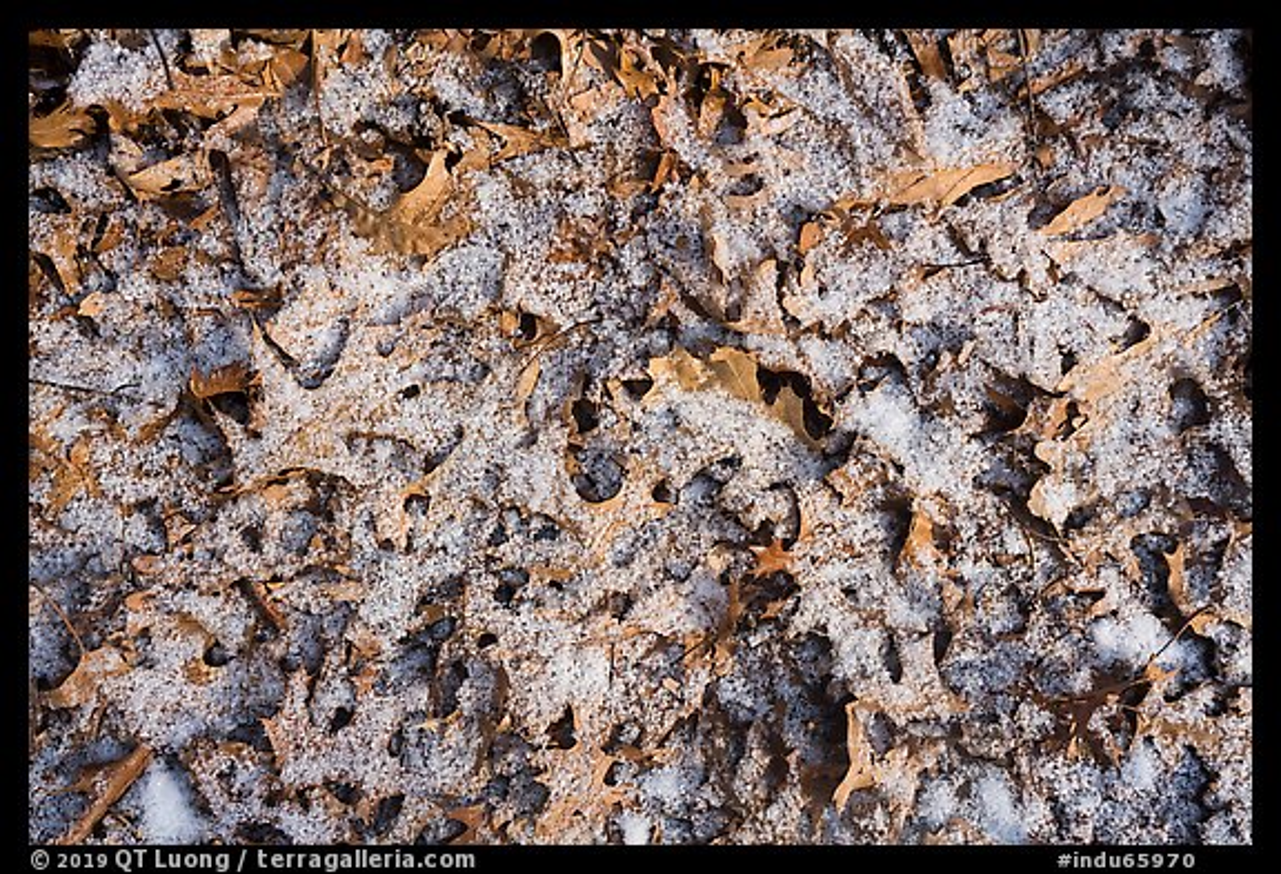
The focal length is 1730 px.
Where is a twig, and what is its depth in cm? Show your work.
Pixel: (1030, 103)
Edge pixels: (1019, 30), (1037, 179)
Apparent span = sqrt((1037 - 1019)**2 + (179 - 30)**2) = 150 px
True span ~ 12.0 cm
Depth = focal length * true span / apparent span = 1730 * 12.0 / 150 = 138.4 cm
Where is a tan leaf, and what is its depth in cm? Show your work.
Pixel: (944, 183)
Edge pixels: (888, 194), (1017, 167)
Apparent span = sqrt((1017 - 888)**2 + (194 - 167)**2) = 132 px
True span ~ 10.5 cm
Depth = focal length * true span / apparent span = 1730 * 10.5 / 132 = 137.6 cm
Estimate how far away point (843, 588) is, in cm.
137.5
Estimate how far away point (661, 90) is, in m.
1.38
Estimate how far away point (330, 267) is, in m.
1.38
